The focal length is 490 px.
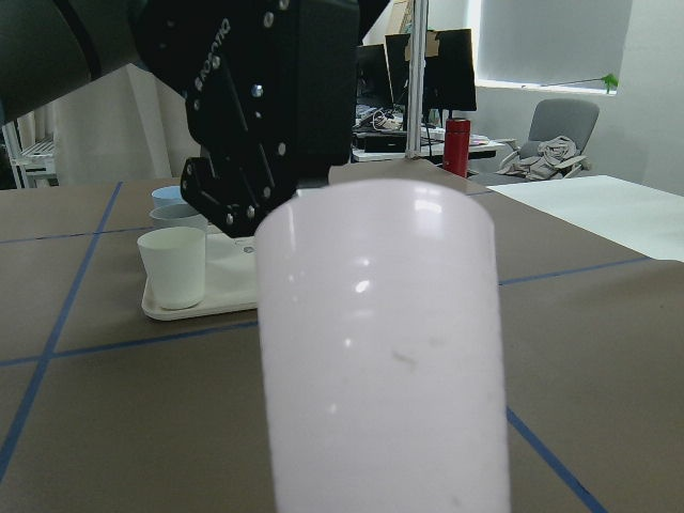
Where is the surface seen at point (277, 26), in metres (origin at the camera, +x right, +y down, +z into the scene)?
(-0.025, -0.087, 0.189)

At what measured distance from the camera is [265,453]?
1.247 ft

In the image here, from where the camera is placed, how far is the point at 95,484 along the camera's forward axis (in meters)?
0.354

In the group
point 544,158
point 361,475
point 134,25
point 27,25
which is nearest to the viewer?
point 361,475

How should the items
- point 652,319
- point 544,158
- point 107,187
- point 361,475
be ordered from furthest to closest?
point 544,158
point 107,187
point 652,319
point 361,475

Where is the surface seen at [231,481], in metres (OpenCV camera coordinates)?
(-0.080, 0.163, 0.355)

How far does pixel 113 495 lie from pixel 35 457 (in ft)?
0.273

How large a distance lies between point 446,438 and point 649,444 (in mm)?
356

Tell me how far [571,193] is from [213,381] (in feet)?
4.202

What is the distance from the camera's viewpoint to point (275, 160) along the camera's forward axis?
0.673 ft

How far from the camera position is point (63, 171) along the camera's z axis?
1.686m

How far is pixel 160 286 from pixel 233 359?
14.4cm

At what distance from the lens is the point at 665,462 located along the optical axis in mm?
365

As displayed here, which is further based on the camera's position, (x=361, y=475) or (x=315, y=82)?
(x=315, y=82)

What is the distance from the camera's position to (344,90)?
19.8 cm

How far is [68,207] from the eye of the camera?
39.39 inches

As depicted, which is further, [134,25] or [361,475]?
[134,25]

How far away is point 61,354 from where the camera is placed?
1.675 feet

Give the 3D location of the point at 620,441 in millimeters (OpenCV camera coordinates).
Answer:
(217, 146, 385)

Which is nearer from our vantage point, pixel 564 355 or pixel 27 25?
pixel 27 25

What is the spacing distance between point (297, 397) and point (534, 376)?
1.296 feet

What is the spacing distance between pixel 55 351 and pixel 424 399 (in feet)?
1.691

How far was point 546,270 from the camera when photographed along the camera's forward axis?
68.4cm
